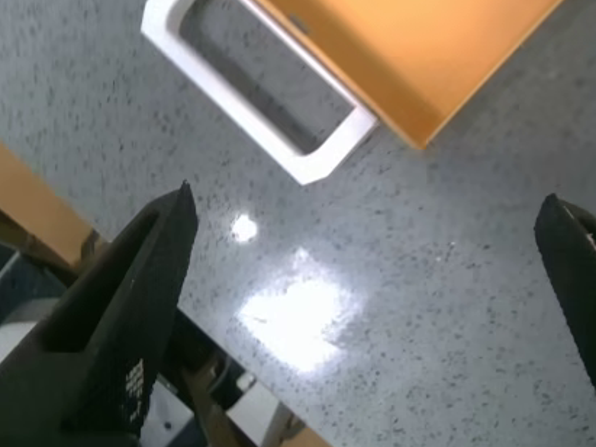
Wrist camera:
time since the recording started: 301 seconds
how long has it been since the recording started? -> 301 seconds
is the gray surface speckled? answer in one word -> yes
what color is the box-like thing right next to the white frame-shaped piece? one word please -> orange
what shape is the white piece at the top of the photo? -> a rectangular loop with rounded corners
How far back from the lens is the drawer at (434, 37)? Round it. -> approximately 28 cm
